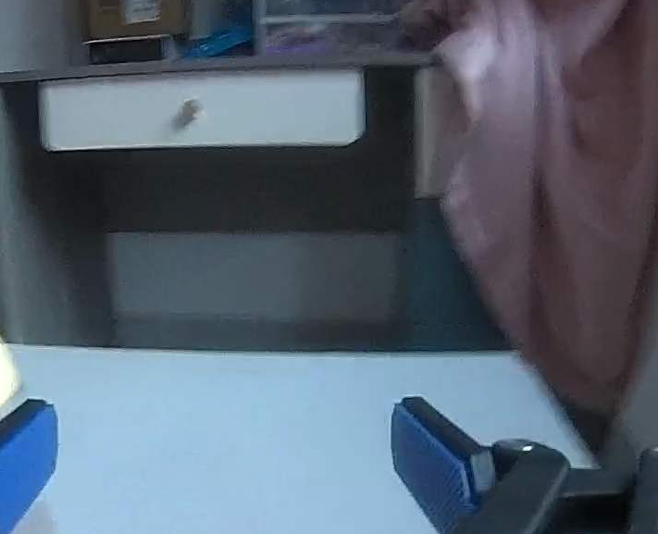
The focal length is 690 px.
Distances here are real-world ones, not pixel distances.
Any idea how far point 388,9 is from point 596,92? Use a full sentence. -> Going straight from point 388,9 to point 596,92 covers 54 cm.
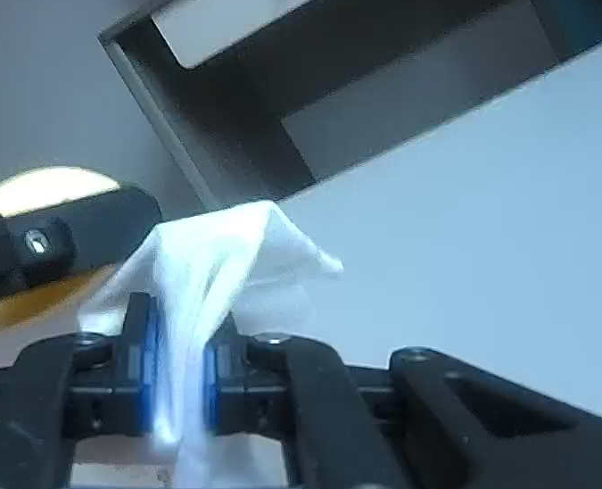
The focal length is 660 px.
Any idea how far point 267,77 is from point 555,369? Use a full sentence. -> Going straight from point 267,77 to point 555,369 covers 170 cm.
